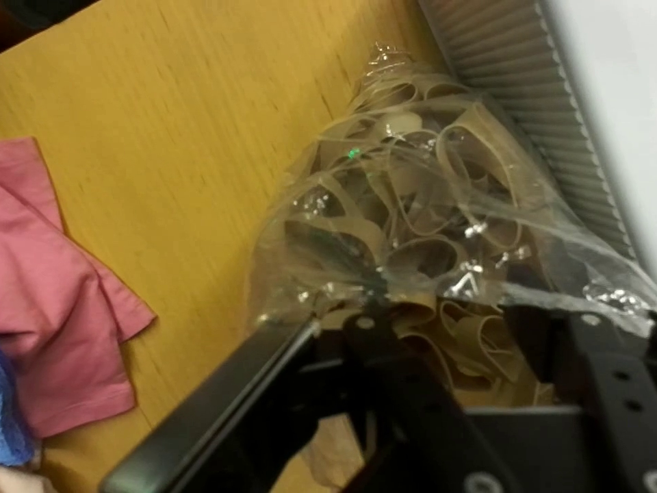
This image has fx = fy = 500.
> Please report the distance between the lens and the point at column 50, row 439.
A) 43.2 centimeters
B) 94.2 centimeters
A
> Does the point at column 515, row 118 lie farther from the camera than the point at column 431, row 426?
A) Yes
B) No
A
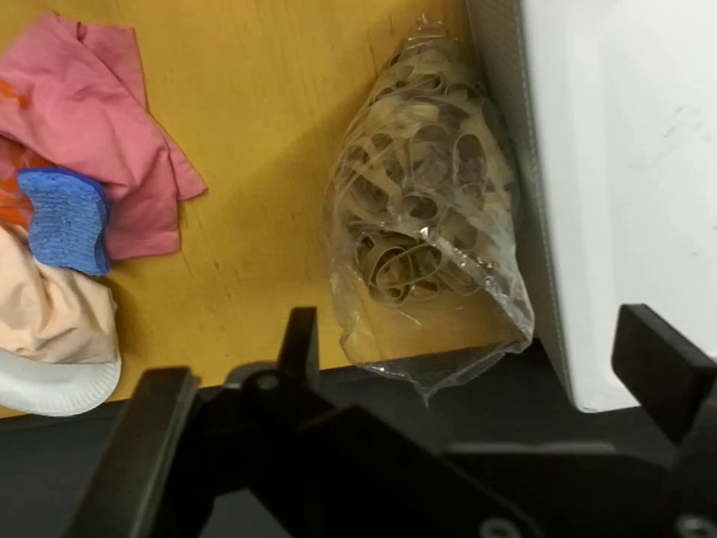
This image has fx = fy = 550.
> Please report the distance between the lens and the point at column 7, row 165.
A) 10.3 centimeters
B) 17.0 centimeters
C) 45.9 centimeters
D) 27.9 centimeters
C
> Does the point at column 213, row 369 lie farther from the camera than the point at column 527, row 181?
A) Yes
B) No
A
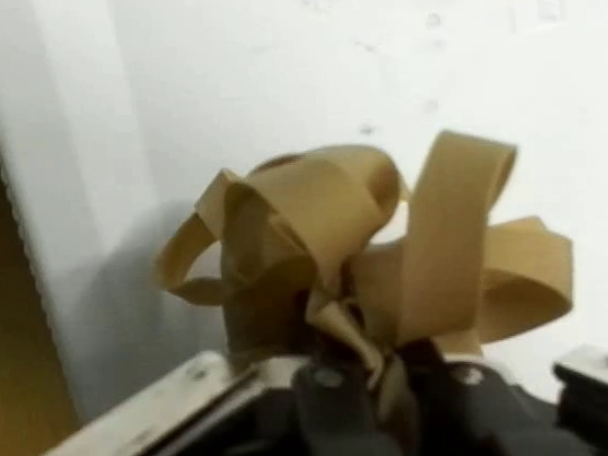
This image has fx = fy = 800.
> Please report the distance between the lens and the point at column 21, row 375.
A) 86.3 centimeters
B) 41.2 centimeters
B
> Does the point at column 252, row 397 lie farther from the camera than the point at column 115, row 152?
A) No
B) Yes
A
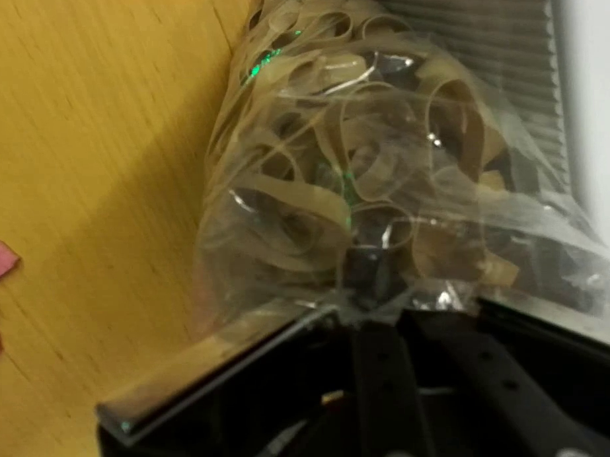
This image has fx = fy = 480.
> Please report the distance between the lens and the point at column 384, row 57.
A) 18.8 centimeters
B) 12.5 centimeters
A
> Does the point at column 605, row 56 lie farther from the camera than the point at column 68, row 28?
A) No
B) Yes
A
